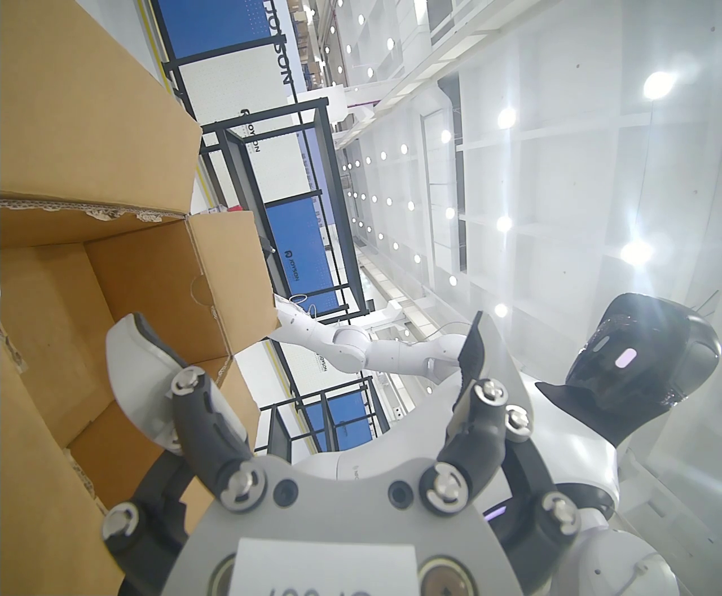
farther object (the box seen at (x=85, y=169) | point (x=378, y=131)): Point (x=378, y=131)
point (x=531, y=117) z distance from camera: 427 cm
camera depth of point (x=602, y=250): 385 cm
